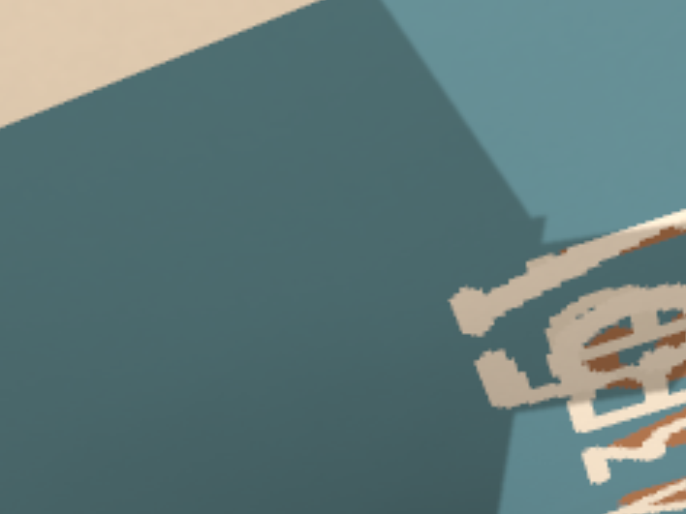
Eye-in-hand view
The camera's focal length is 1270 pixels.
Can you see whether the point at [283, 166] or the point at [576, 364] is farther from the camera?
The point at [576, 364]
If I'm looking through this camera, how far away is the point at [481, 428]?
About 4.0 inches
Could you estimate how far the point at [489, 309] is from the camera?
About 3.4 inches
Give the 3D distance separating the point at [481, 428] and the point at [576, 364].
About 0.4 inches
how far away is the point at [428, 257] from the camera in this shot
About 3.2 inches
